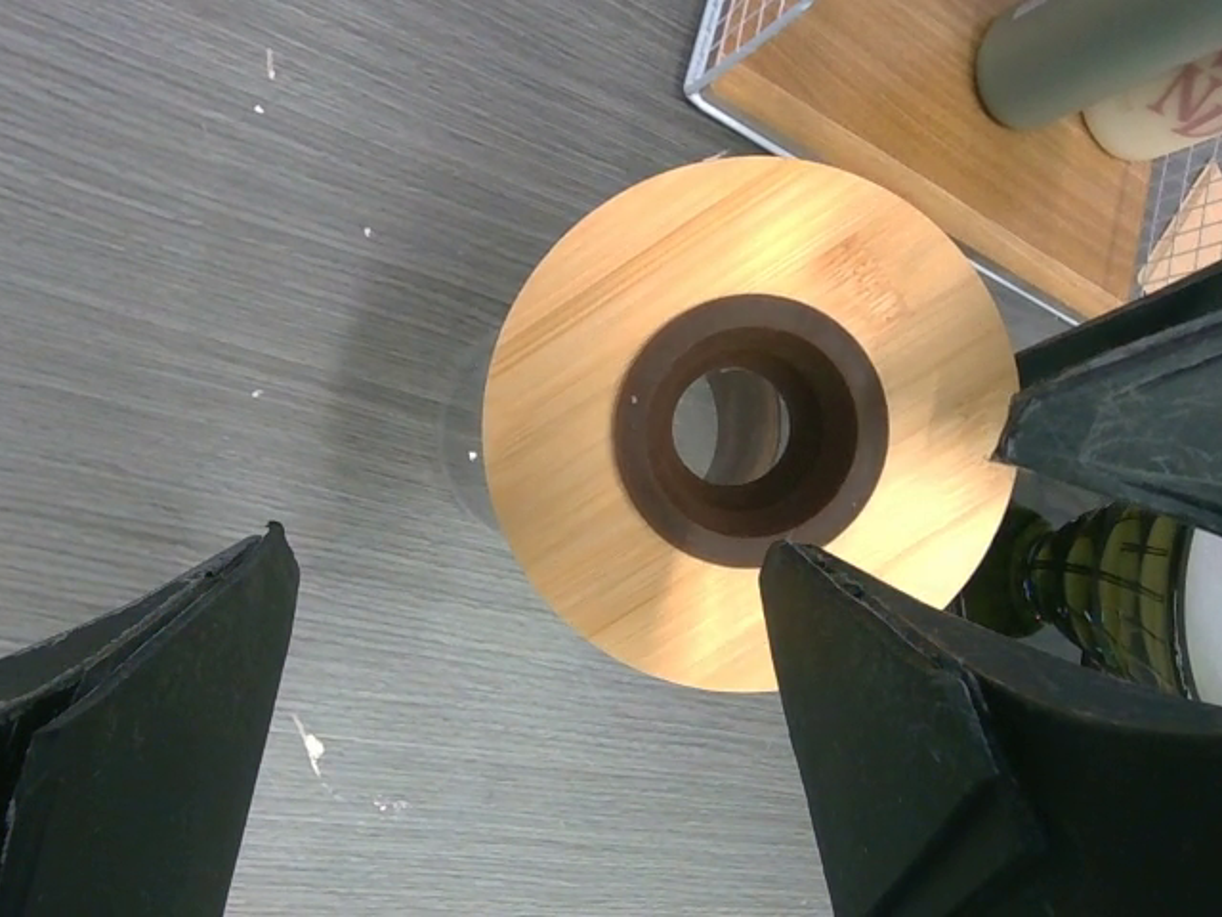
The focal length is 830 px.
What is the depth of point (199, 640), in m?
0.11
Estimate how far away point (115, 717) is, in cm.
8.6
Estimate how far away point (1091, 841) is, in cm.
6.3
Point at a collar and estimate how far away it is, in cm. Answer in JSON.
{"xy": [600, 497], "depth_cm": 18.2}
